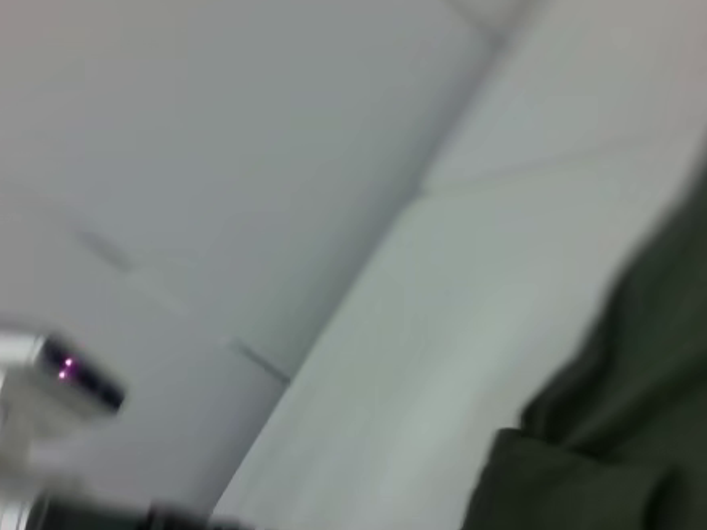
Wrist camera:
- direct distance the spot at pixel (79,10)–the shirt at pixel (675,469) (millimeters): 656
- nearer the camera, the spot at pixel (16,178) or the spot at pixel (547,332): spot at pixel (547,332)
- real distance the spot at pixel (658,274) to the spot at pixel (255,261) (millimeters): 477
